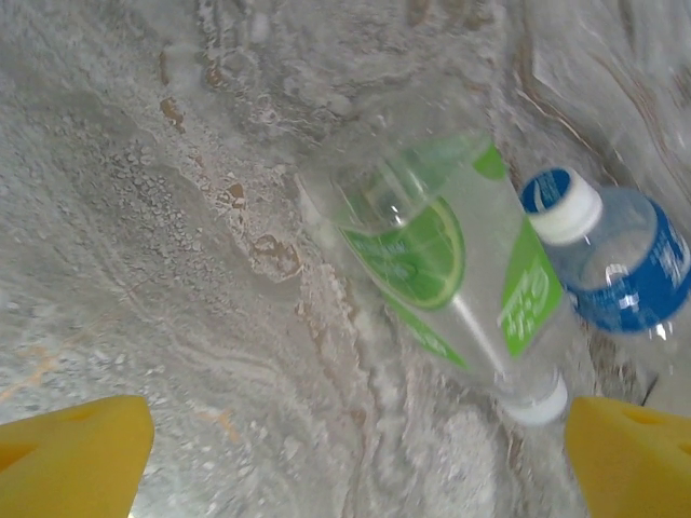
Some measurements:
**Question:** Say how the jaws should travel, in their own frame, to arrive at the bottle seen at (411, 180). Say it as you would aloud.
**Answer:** two centimetres to the right, four centimetres up, six centimetres forward

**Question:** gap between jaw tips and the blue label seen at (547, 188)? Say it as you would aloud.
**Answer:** fourteen centimetres

